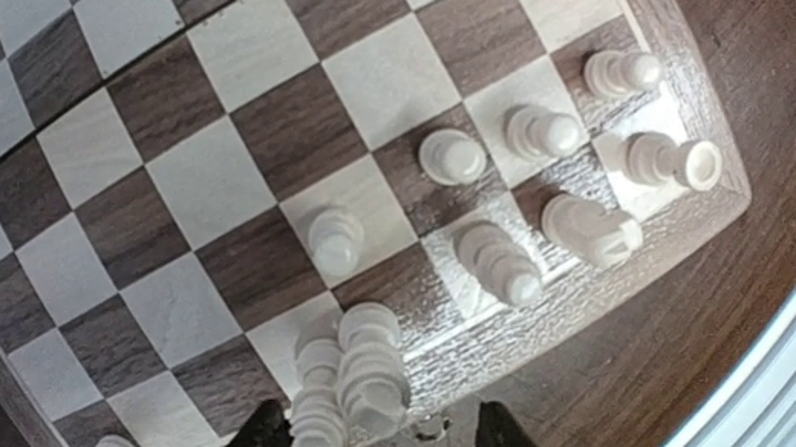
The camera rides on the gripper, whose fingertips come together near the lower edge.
How much approach distance remains between the fingertips and the square checkered wooden board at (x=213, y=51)? In cm, please.
Answer: roughly 8.0 centimeters
Is the square checkered wooden board right of the gripper or left of it?
Answer: left
In the wrist camera, up or down from the end effector centerline, how far is the square checkered wooden board? In cm, please.
Answer: up: 5.6 centimeters
